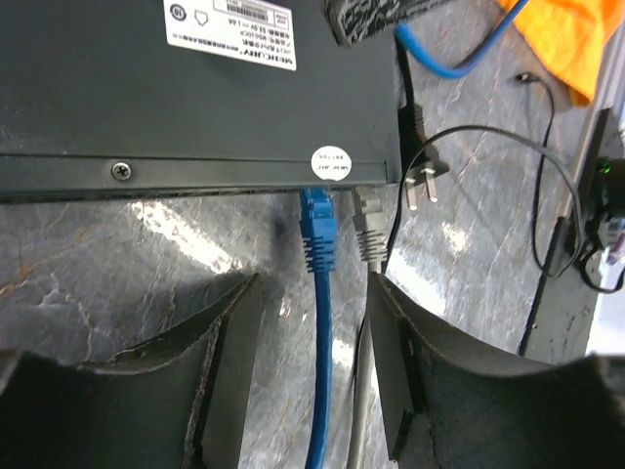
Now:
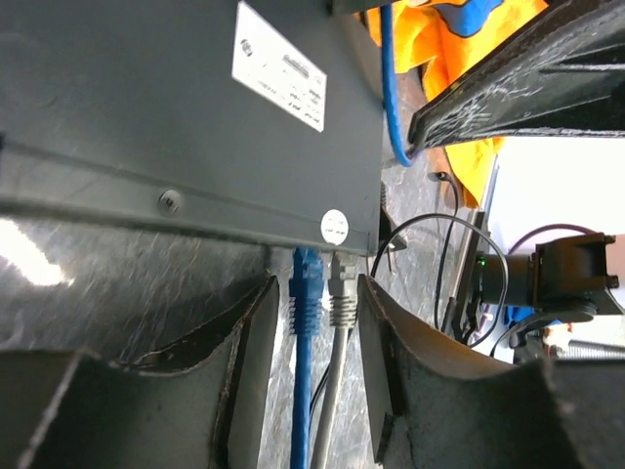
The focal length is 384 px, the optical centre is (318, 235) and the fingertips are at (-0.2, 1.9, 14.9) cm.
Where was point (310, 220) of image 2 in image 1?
[295, 161]
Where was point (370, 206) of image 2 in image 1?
[384, 134]
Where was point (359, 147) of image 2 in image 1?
[356, 75]
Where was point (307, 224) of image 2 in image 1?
[292, 166]
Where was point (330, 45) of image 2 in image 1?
out of view
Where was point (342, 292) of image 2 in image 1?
[365, 226]
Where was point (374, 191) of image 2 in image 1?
[388, 117]
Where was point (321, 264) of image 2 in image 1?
[331, 201]
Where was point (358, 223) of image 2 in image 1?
[367, 154]
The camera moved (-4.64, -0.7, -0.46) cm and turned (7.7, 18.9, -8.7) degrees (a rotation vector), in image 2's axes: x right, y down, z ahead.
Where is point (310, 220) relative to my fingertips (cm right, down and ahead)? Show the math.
Same point in image 1: (295, 161)
Lens distortion: small
Without the rotation = (295, 161) rotated by (-7.7, -18.9, 8.7) degrees = (171, 197)
Shift in x = 171 - 310 = -139 px
Pixels from centre = 171 - 318 = -147 px
Depth = (focal length * move right - pixels from centre * move ahead) / shift = (384 * (-4.64) - (-147) * (-0.46)) / (-139) = (-1781.76 - 67.62) / (-139) = -1849.38 / (-139) = 13.3 cm
Right of the camera = (x - centre x) * depth / focal length = (310 - 318) * 13.3 / 384 = -0.3 cm
Down from the camera = (y - centre y) * depth / focal length = (220 - 235) * 13.3 / 384 = -0.5 cm
Offset = (right, down, depth) - fingertips = (-0.3, -0.5, 13.3) - (-0.2, 1.9, 14.9) = (-0.1, -2.4, -1.6) cm
Between the fingers? no
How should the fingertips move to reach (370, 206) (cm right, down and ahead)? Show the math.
Same point in image 1: (384, 134)
Lens distortion: small
Without the rotation = (384, 134) rotated by (-7.7, -18.9, 8.7) degrees = (267, 190)
Shift in x = 267 - 370 = -103 px
Pixels from centre = 267 - 318 = -51 px
Depth = (focal length * move right - pixels from centre * move ahead) / shift = (384 * (-4.64) - (-51) * (-0.46)) / (-103) = (-1781.76 - 23.46) / (-103) = -1805.22 / (-103) = 17.5 cm
Right of the camera = (x - centre x) * depth / focal length = (370 - 318) * 17.5 / 384 = 2.4 cm
Down from the camera = (y - centre y) * depth / focal length = (206 - 235) * 17.5 / 384 = -1.3 cm
Offset = (right, down, depth) - fingertips = (2.4, -1.3, 17.5) - (-0.2, 1.9, 14.9) = (2.6, -3.2, 2.6) cm
Between the fingers? no
